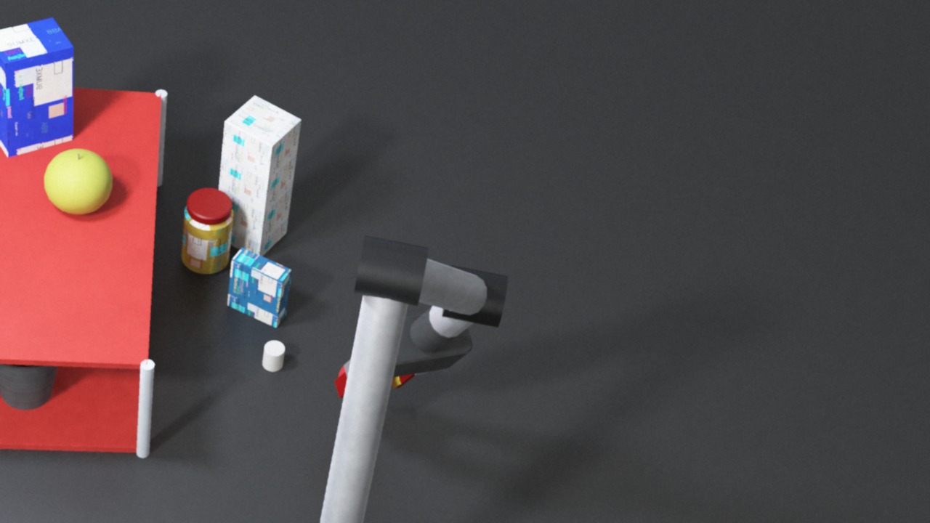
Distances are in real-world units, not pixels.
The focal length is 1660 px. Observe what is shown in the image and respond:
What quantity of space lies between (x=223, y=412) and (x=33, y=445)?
0.792ft

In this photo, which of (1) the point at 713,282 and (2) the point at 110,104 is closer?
(2) the point at 110,104

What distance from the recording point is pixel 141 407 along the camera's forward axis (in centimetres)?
199.2

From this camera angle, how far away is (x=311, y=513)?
2.04 meters

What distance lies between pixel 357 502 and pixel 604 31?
132.3 centimetres

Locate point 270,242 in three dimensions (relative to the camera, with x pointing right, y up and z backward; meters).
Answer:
(-0.273, 0.027, -2.334)

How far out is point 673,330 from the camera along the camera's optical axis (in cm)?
236.9

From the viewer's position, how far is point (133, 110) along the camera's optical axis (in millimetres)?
2246

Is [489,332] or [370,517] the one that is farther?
[489,332]

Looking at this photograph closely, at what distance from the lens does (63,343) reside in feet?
6.39

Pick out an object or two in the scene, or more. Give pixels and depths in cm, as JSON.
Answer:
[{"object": "jar", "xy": [207, 231], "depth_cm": 222.4}]

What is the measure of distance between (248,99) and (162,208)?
0.28m

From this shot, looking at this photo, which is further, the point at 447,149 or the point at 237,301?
the point at 447,149

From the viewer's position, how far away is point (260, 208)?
225.8 cm

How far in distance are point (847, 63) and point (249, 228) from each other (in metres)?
1.17

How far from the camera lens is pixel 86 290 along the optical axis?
2008 mm

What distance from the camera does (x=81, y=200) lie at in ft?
6.72

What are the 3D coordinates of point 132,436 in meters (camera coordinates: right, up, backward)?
(-0.414, -0.218, -2.069)
